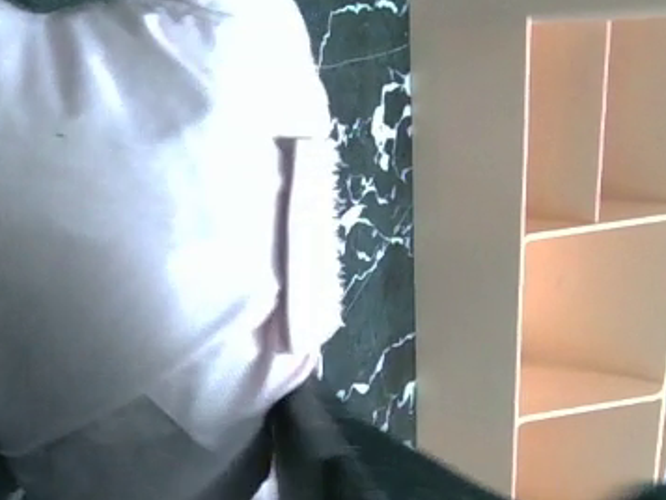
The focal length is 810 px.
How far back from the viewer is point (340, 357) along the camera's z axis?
0.938 ft

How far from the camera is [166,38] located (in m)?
0.104

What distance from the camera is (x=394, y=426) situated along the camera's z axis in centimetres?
34.2

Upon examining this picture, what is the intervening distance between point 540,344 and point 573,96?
0.123m

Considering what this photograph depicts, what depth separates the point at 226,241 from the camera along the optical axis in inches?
4.30

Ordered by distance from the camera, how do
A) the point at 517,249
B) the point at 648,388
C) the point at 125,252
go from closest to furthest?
the point at 125,252, the point at 517,249, the point at 648,388

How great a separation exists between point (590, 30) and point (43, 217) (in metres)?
0.253

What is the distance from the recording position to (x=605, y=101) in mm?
320

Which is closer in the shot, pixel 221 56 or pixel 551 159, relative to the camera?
pixel 221 56

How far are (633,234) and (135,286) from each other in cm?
29.1

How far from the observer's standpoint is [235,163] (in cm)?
10.8

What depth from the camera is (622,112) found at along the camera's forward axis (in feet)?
1.129

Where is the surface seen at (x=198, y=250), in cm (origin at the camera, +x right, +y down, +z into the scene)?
(-1.8, 0.0, 10.7)

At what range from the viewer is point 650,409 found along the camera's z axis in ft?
1.244

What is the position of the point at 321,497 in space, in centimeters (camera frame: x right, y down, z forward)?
(-0.2, 3.1, 10.2)

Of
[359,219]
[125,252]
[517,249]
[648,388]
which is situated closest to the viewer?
[125,252]

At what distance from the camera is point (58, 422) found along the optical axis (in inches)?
4.34

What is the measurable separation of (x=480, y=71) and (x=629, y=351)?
149 mm

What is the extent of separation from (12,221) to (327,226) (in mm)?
46

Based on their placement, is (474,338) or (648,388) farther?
(648,388)

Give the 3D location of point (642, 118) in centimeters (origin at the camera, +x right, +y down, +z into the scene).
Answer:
(11.7, -5.1, 34.2)

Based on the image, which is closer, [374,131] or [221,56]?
[221,56]

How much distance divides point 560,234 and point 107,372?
9.83 inches
